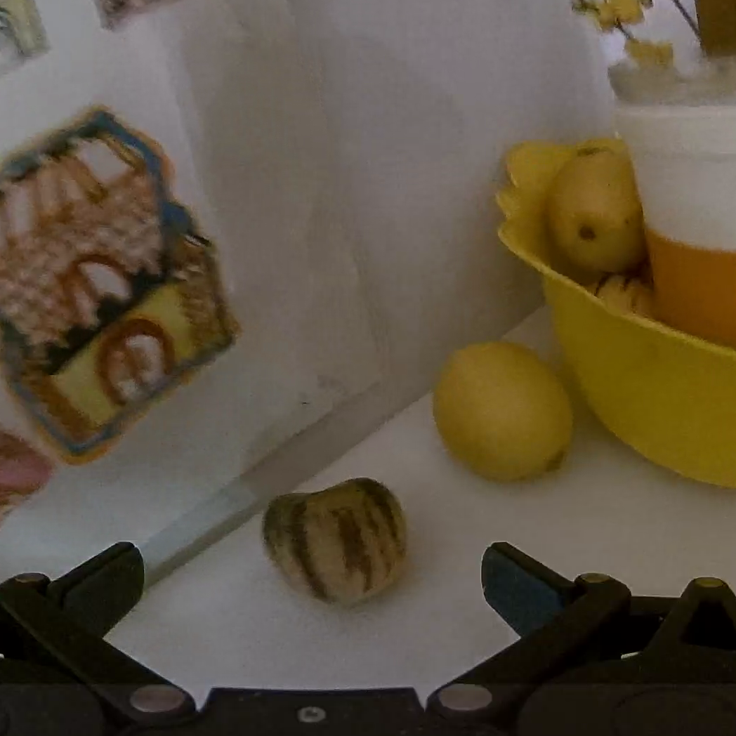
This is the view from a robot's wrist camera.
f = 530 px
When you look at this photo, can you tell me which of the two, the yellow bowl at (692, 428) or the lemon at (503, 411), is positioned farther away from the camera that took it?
The lemon
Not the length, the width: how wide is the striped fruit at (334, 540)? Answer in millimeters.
49 mm
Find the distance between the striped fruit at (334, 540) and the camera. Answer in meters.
0.173 m
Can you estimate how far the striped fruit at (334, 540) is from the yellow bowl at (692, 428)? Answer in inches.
5.1 in
